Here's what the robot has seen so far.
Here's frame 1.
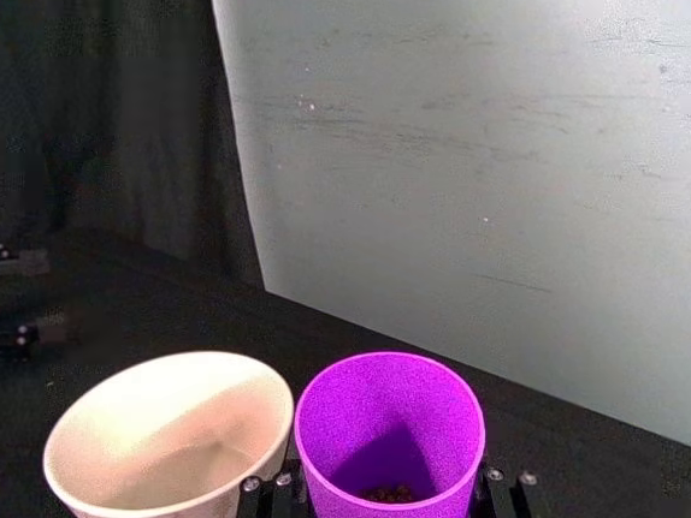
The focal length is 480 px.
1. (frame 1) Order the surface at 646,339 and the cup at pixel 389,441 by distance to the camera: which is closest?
The cup at pixel 389,441.
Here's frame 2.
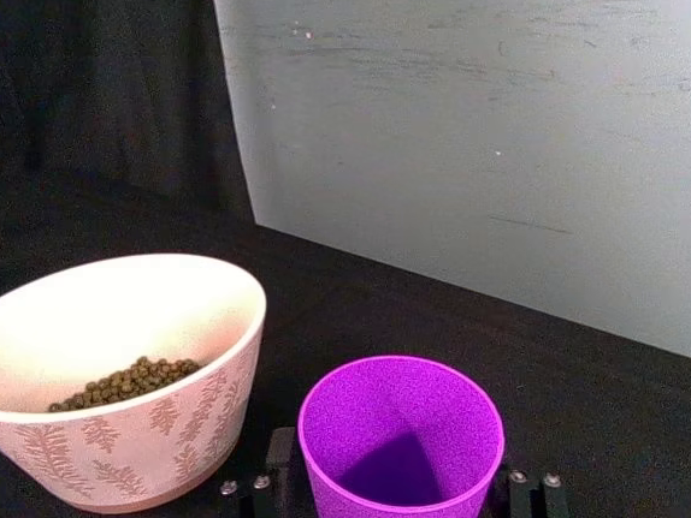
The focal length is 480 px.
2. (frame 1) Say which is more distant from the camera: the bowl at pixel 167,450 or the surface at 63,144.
The surface at 63,144.
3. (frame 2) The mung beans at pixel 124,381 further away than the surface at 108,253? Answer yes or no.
No.
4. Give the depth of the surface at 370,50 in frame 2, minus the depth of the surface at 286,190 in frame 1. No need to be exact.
-9 in.
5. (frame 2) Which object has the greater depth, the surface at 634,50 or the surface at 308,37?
The surface at 308,37.
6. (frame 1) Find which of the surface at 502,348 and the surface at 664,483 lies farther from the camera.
The surface at 502,348.
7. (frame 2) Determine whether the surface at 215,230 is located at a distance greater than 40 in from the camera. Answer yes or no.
No.
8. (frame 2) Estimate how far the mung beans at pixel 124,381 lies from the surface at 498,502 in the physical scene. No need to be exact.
8 in.
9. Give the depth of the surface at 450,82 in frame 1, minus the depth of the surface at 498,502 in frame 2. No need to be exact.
21 in.
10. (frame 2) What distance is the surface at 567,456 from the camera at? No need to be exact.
9 in.
